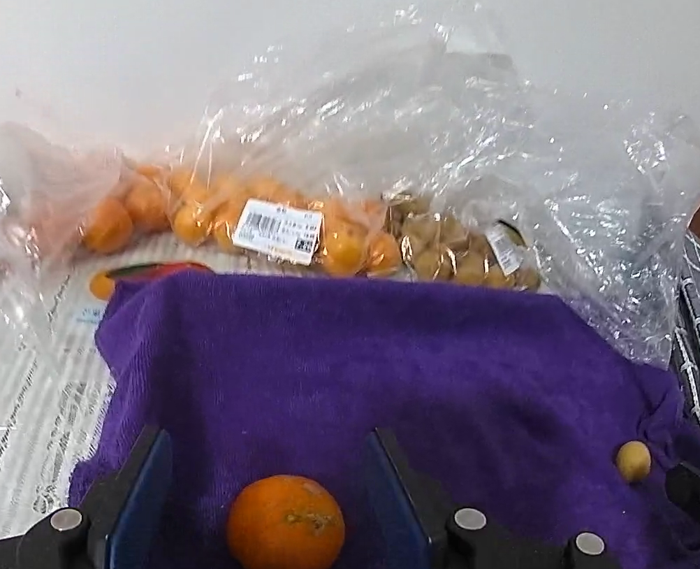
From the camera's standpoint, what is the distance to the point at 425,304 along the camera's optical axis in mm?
251

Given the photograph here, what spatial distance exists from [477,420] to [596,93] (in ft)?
1.265

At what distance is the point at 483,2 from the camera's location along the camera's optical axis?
0.312 m

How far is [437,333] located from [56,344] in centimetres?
22.3

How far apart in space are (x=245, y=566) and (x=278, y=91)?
31.5cm

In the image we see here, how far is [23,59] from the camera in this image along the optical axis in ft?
0.827

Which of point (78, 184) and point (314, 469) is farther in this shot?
point (78, 184)

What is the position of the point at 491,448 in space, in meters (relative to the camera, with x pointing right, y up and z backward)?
(0.076, -0.081, -0.202)

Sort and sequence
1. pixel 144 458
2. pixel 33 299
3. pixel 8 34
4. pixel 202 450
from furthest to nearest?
pixel 8 34 → pixel 33 299 → pixel 202 450 → pixel 144 458

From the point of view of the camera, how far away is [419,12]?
232mm

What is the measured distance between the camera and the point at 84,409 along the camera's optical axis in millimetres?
170

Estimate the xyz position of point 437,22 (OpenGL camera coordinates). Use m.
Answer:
(0.062, 0.163, -0.230)

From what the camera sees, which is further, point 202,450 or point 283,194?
point 283,194

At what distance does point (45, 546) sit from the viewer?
50mm

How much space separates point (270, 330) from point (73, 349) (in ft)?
0.363

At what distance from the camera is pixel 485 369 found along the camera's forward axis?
24.9cm

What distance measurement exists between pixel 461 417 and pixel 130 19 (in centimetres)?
36.8

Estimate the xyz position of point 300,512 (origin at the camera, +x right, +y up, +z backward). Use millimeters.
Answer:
(-14, -74, -126)

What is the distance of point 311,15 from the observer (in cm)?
29.8

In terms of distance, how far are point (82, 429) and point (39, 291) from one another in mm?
99

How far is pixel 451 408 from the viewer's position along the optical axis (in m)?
0.220

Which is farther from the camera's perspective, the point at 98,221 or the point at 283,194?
the point at 283,194

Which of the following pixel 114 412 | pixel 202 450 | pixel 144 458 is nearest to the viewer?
pixel 144 458
